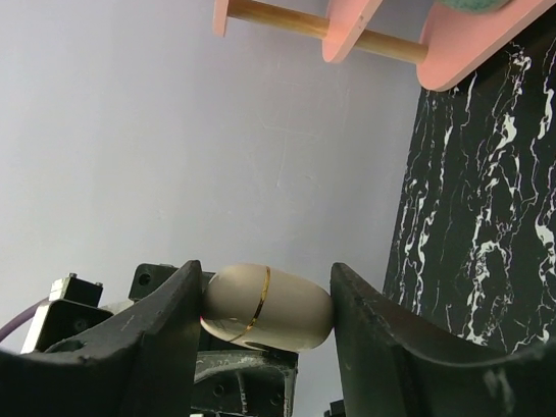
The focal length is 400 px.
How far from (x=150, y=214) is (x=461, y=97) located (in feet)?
1.729

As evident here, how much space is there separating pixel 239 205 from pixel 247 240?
6.4cm

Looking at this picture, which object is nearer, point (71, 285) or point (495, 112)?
point (71, 285)

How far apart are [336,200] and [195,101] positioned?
0.999 ft

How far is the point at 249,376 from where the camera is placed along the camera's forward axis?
0.184m

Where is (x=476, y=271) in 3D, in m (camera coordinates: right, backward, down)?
(0.242, -0.483, 0.077)

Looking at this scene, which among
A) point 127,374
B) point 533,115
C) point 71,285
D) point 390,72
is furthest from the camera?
point 390,72

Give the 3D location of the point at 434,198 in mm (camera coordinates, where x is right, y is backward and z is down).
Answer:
(234, -602, -15)

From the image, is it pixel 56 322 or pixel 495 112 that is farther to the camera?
pixel 495 112

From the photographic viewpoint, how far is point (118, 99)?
2.191 feet

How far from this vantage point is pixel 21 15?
634 mm

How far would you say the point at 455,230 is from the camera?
0.538 meters

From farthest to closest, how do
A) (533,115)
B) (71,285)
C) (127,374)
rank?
(533,115), (71,285), (127,374)

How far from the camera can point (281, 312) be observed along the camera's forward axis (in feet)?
0.410

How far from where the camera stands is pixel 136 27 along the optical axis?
0.663m

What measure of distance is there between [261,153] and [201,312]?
1.977 feet

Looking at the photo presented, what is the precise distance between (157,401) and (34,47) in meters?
0.737

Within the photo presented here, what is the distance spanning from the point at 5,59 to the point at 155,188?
0.308 meters

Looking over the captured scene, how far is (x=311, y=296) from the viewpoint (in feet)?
0.426

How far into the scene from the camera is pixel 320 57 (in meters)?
0.716

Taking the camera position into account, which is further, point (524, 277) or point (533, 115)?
point (533, 115)

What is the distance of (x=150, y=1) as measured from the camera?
2.178 feet

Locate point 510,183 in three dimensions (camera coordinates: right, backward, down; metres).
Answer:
(0.264, -0.455, -0.029)
